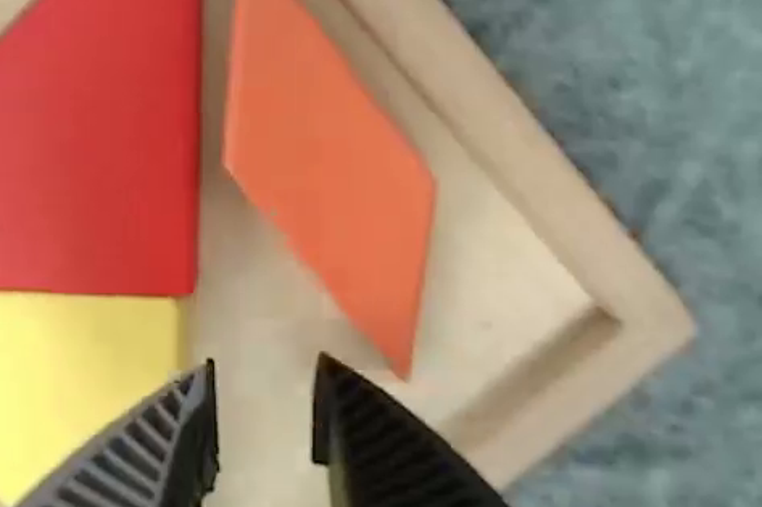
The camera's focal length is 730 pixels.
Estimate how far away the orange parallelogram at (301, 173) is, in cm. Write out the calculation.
True size ≈ 2.7 cm
Endpoints: (258, 208), (383, 111)
Size in pixels = √((383 - 258)² + (208 - 111)²) = 158 px
Depth = focal length × true size / size in pixels = 730 × 2.7 / 158 = 12.5 cm
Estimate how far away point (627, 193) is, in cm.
13.1
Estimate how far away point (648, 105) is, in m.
0.13
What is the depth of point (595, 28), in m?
0.13
